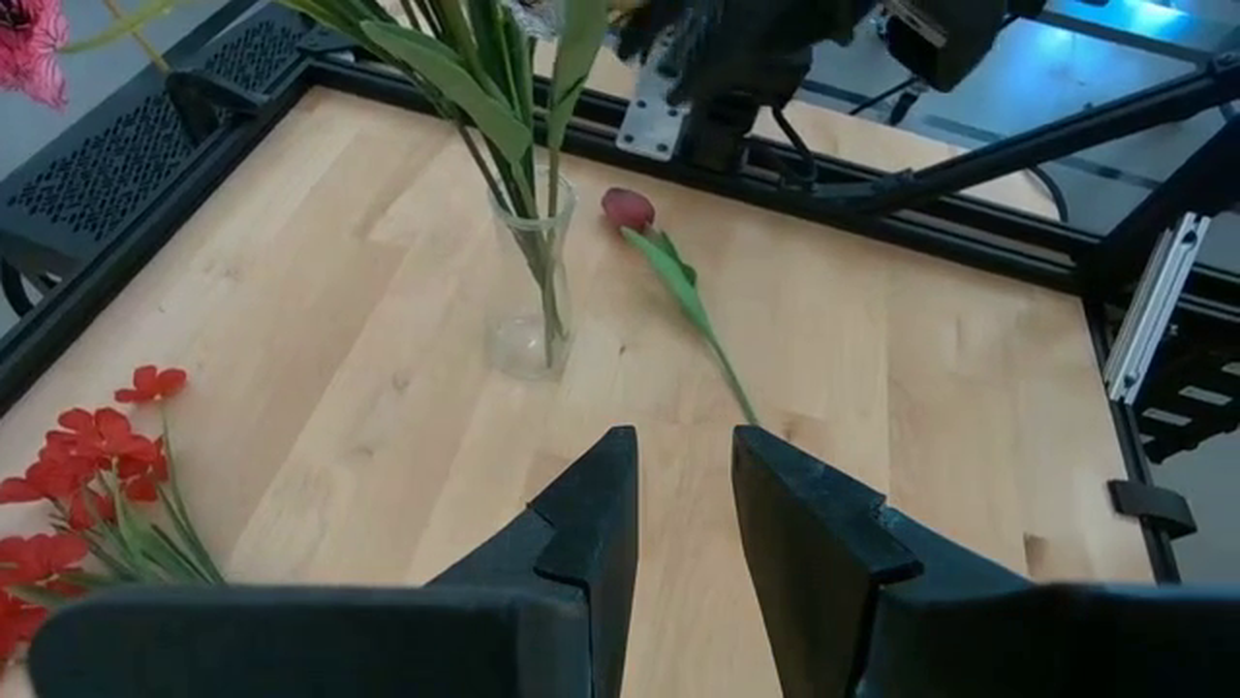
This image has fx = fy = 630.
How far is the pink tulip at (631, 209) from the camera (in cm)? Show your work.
True size ≈ 4.3 cm
Edge pixels: (602, 205), (654, 213)
Size in the image = √((654 - 602)² + (213 - 205)²) = 53 px
Distance = focal length × true size / size in the image = 630 × 4.3 / 53 = 51.1 cm
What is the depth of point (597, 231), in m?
0.517
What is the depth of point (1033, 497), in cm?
44.0
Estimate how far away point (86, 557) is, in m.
0.305
